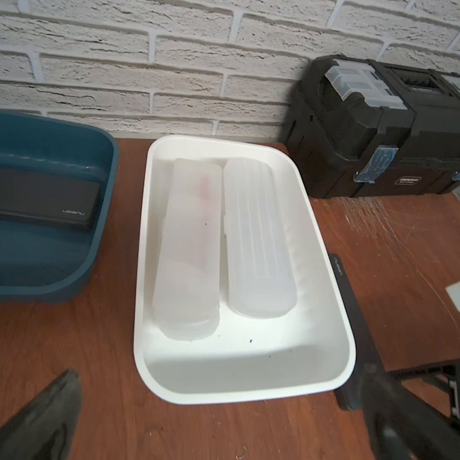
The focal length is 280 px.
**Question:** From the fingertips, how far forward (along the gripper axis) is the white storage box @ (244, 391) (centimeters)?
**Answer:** ~10.9 centimetres.

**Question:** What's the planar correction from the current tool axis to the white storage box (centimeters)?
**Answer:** 2.1 centimetres to the right, 17.6 centimetres down.

